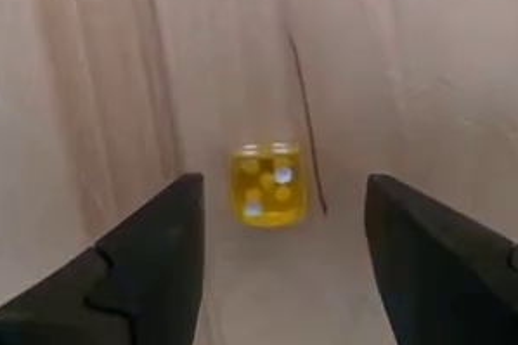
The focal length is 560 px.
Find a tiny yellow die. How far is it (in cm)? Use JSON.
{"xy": [269, 184], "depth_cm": 10.8}
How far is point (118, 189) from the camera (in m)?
0.11
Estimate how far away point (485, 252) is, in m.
0.07
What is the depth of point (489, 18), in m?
0.11
